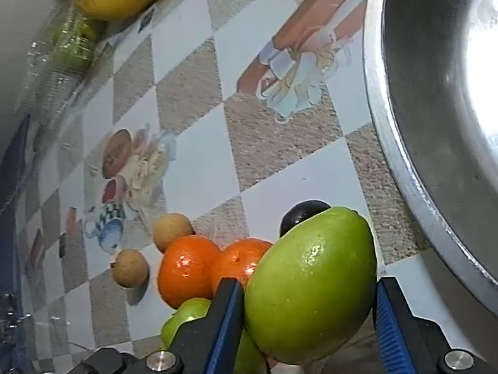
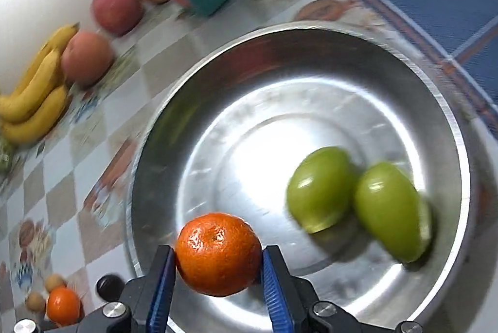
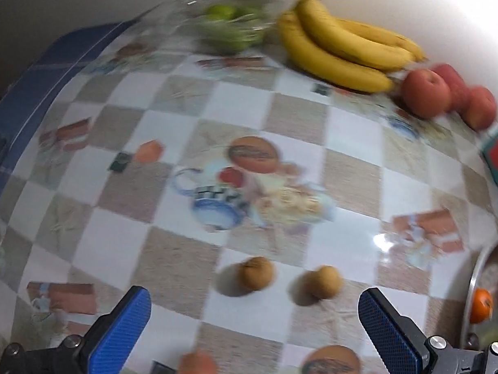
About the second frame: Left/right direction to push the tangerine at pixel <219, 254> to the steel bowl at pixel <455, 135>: right.
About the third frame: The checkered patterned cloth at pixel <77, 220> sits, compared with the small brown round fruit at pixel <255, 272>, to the left in the photo.
